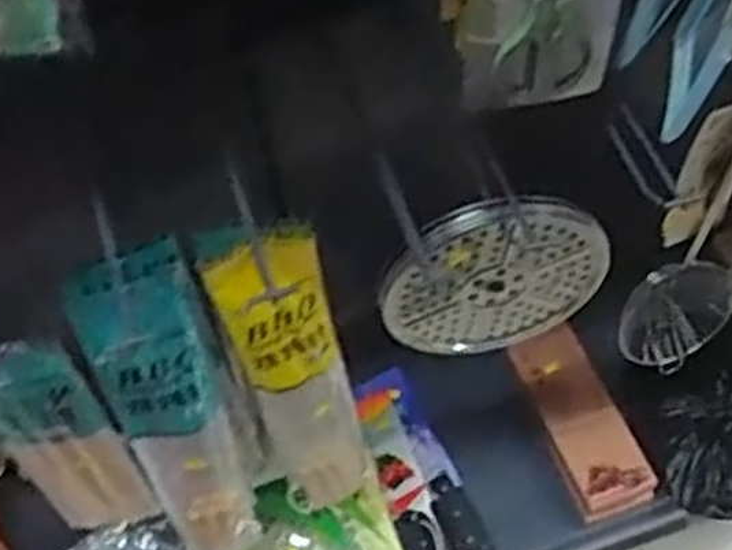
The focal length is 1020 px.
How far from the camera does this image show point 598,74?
0.821 meters

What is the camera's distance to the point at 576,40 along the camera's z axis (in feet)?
2.565

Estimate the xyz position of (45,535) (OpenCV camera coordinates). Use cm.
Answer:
(-42.9, 35.2, 136.8)

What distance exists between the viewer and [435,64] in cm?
104.4

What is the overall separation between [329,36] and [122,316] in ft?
1.123

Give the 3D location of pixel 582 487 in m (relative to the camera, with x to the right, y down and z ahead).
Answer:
(0.291, 0.286, 1.333)

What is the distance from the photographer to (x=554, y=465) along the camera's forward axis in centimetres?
137.8

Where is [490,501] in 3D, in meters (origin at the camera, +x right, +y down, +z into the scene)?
(0.172, 0.313, 1.376)

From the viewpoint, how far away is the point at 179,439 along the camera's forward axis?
958mm

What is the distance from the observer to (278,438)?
1.094m

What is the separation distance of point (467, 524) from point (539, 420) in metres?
0.180

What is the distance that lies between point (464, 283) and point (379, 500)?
1.753 ft

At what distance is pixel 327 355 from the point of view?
97.8 centimetres

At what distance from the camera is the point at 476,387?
1.426 m

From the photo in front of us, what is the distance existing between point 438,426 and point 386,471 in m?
0.101

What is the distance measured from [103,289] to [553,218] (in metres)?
0.373

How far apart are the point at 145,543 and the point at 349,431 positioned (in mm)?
456

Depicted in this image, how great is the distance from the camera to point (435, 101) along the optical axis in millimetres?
1054
